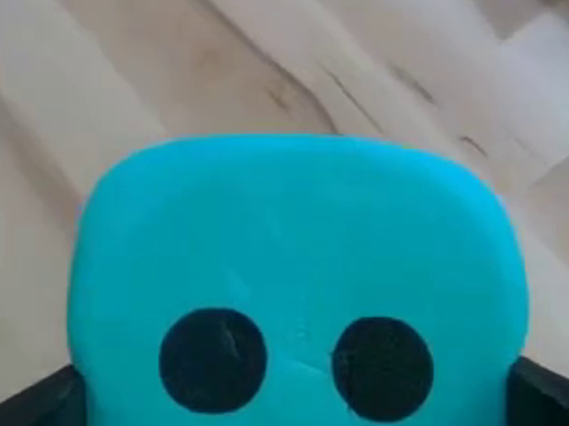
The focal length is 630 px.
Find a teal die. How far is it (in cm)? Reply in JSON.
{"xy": [298, 295], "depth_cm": 10.1}
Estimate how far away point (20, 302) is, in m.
0.245
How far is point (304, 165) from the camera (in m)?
0.103
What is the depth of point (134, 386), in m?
0.099
